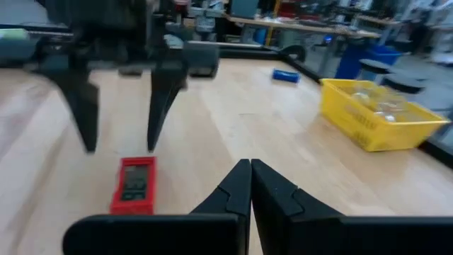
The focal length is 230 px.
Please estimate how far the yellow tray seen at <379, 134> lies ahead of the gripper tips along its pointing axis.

About 18.8 centimetres

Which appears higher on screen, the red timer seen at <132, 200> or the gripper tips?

The gripper tips

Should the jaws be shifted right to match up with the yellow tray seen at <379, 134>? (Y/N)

Y

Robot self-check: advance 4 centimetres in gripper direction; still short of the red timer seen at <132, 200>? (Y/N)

Y

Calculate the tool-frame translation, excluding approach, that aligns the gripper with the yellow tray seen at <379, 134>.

19.2 centimetres to the right / 6.2 centimetres down

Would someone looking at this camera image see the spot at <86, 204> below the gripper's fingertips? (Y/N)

Y

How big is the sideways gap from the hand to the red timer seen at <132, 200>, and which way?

9.3 centimetres to the left

